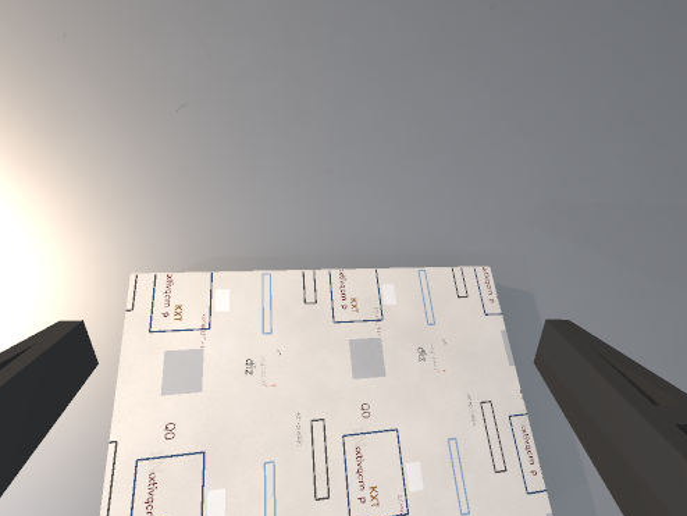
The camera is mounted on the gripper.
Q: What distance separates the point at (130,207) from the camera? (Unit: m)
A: Looks like 0.213 meters.
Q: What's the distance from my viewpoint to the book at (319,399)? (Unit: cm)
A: Somewhere near 17.3 centimeters.
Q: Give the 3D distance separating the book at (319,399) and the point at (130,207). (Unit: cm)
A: About 15.0 centimeters.
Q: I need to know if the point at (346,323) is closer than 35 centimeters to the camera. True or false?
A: True
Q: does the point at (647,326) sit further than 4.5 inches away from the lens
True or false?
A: True
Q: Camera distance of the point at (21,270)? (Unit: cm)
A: It's roughly 19.0 centimeters from the lens.
